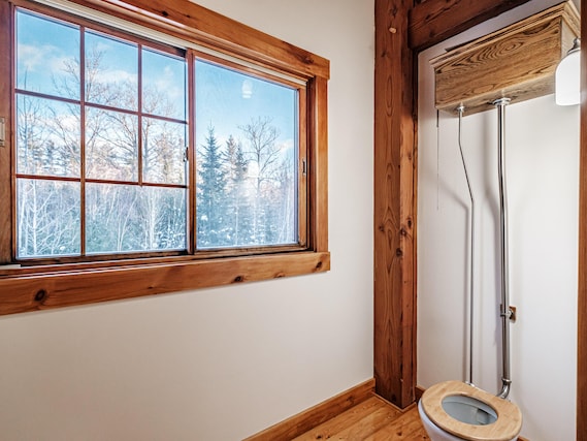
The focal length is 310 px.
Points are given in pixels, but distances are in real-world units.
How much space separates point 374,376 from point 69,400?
169cm

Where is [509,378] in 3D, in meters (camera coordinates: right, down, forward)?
(1.06, 0.78, 1.54)

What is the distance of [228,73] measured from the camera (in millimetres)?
1585

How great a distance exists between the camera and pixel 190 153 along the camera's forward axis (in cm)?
144

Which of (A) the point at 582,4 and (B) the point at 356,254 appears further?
(B) the point at 356,254

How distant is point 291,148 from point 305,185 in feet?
0.75

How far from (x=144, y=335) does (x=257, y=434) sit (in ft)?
2.61

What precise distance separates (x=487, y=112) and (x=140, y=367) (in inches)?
80.9

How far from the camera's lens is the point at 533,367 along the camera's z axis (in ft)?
4.92

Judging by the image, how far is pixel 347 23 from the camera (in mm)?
1927

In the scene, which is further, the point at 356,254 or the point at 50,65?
the point at 356,254

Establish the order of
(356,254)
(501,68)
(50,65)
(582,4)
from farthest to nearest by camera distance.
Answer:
(356,254) → (501,68) → (50,65) → (582,4)

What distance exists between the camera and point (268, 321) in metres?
1.62

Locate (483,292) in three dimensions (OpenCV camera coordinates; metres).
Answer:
(1.04, 0.39, 1.71)

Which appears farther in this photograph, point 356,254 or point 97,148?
point 356,254

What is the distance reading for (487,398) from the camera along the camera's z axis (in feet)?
4.44

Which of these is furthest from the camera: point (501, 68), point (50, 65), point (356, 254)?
point (356, 254)

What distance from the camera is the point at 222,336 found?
1.47 meters

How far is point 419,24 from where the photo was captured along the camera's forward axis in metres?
1.90

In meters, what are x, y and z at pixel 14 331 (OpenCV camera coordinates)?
(-0.92, 0.37, 1.06)

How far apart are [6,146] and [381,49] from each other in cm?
200

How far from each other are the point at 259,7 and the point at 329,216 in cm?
114

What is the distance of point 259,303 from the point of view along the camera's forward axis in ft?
5.21
